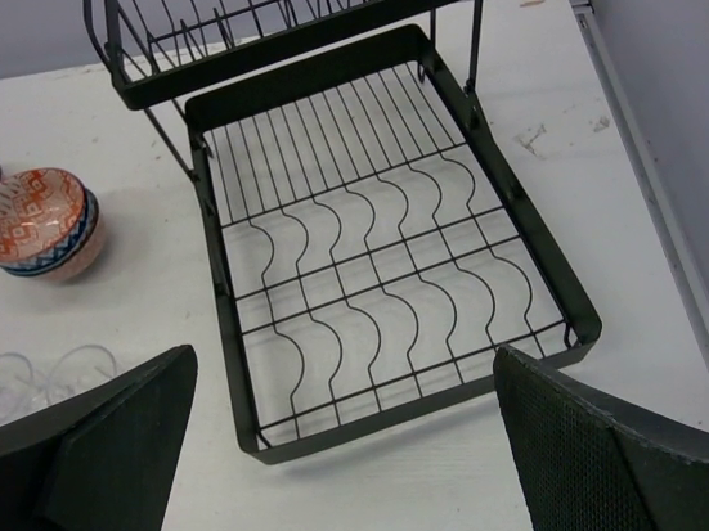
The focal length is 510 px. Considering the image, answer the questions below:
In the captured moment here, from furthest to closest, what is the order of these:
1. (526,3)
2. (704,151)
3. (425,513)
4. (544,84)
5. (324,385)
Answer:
(526,3) > (544,84) > (704,151) > (324,385) > (425,513)

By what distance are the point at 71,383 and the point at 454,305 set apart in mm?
376

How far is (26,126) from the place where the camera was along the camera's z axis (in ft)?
2.230

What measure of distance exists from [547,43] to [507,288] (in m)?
0.344

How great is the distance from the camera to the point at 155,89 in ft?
1.019

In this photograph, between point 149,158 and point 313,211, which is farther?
point 149,158

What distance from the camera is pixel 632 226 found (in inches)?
19.11

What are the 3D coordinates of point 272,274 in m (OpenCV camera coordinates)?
(-0.082, 0.009, 0.500)

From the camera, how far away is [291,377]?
44.7cm

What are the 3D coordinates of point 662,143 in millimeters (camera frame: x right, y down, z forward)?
(324, -128, 537)

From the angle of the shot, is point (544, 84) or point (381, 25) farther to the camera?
point (544, 84)

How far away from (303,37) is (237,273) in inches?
10.30

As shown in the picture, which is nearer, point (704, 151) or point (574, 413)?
point (574, 413)

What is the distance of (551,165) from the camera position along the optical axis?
0.531 meters

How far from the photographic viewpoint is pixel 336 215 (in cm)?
52.3

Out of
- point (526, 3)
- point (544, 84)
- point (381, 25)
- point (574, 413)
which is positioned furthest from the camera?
point (526, 3)

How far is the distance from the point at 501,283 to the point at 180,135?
425 millimetres

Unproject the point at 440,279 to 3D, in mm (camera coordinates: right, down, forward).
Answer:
(80, 13, 474)

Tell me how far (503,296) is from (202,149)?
365 mm

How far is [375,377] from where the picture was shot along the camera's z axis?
43.7 centimetres

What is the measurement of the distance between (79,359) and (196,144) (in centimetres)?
25.5

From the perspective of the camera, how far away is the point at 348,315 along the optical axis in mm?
467

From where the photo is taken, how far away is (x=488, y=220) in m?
0.494
